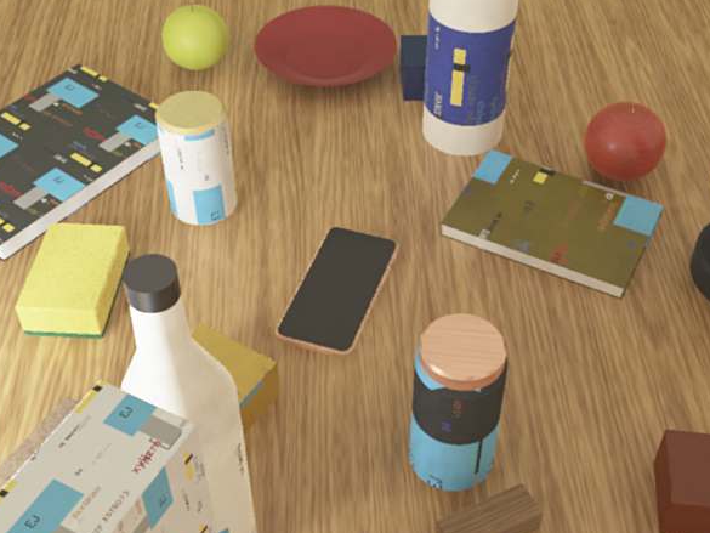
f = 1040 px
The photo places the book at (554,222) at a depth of 101cm.
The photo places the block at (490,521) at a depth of 78cm.
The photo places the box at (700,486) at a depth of 77cm.
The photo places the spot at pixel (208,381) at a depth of 63cm.
